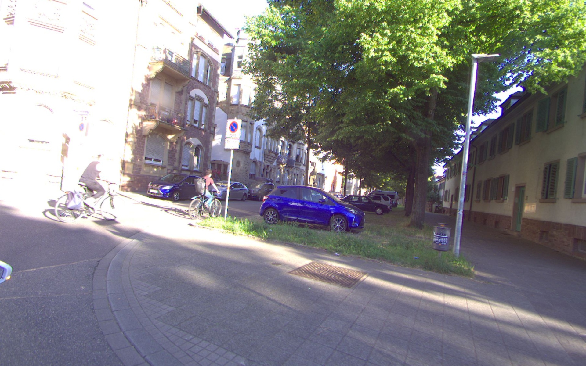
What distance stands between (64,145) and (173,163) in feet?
24.3

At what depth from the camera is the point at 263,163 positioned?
3638cm

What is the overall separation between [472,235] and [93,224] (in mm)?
14210

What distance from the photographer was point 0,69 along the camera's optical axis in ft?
46.0

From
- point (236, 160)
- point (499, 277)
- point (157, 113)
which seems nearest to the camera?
point (499, 277)

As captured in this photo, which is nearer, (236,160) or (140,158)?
(140,158)

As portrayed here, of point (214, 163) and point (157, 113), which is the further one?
point (214, 163)

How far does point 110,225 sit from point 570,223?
1431cm

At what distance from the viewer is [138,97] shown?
60.8 feet

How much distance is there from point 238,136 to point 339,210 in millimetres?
4135

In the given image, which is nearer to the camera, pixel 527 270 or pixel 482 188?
pixel 527 270

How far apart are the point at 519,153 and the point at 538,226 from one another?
15.7 feet

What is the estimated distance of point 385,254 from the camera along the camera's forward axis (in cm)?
669

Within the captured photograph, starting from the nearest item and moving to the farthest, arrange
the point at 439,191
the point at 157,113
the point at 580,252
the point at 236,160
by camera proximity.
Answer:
the point at 580,252 → the point at 157,113 → the point at 236,160 → the point at 439,191

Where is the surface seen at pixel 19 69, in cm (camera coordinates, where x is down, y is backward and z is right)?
(-540, -1383, -1262)

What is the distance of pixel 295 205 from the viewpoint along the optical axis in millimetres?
10786

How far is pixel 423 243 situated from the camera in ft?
30.4

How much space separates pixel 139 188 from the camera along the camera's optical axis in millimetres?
19216

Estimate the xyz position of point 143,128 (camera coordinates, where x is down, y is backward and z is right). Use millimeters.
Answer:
(-3834, -19060, -9528)

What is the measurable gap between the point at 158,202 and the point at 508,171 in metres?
19.2

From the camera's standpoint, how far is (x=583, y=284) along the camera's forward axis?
6206 millimetres

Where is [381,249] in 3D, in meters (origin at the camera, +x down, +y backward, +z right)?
(1.35, -7.24, 2.08)

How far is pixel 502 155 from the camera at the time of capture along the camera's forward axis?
18207 mm
